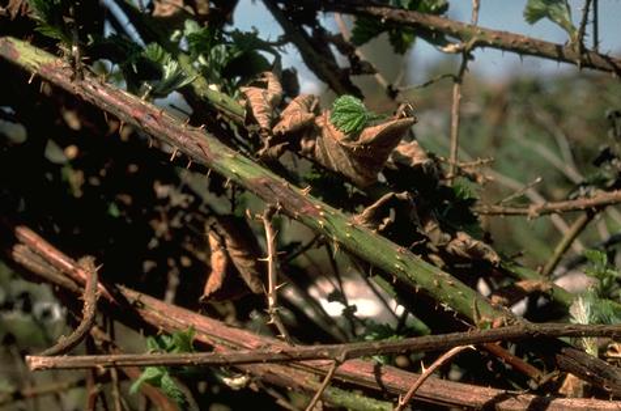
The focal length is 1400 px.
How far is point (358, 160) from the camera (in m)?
0.761
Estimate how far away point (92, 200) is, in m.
0.942
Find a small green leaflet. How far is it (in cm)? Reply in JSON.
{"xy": [166, 70], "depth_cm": 78.7}
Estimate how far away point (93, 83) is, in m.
0.761
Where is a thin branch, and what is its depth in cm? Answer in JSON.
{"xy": [273, 274], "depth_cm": 73.8}
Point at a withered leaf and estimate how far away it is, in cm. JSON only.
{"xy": [358, 148], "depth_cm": 75.1}
